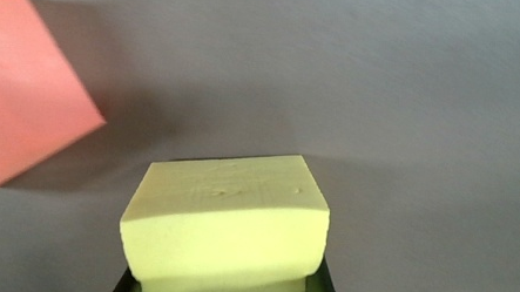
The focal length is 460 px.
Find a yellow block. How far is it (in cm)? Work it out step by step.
Pixel: (223, 236)
Edges: (133, 272), (313, 272)
Size in the image = 313 - 133 = 180 px
Real size ≈ 5.4 cm
Depth = focal length × real size / size in the image = 460 × 5.4 / 180 = 13.8 cm
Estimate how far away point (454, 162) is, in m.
0.191
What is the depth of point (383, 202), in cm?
19.4
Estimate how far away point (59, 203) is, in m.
0.199
